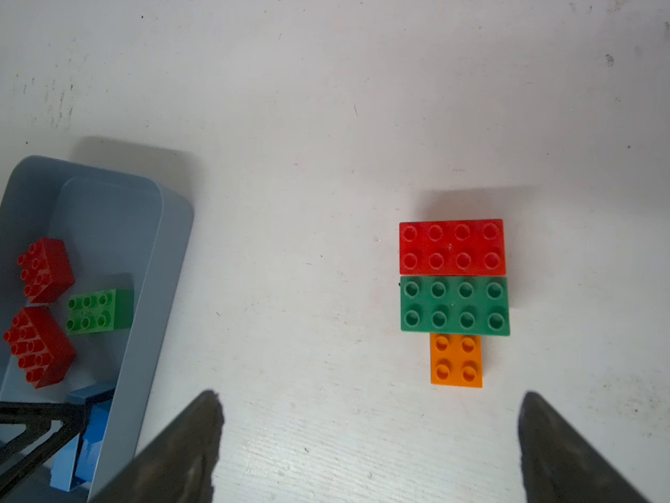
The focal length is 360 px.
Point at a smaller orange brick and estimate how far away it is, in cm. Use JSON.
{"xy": [456, 360], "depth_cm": 22.8}
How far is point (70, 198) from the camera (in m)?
0.364
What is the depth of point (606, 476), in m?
0.069
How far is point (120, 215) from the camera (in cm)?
34.4
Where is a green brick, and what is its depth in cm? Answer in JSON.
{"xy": [446, 304], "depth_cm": 21.7}
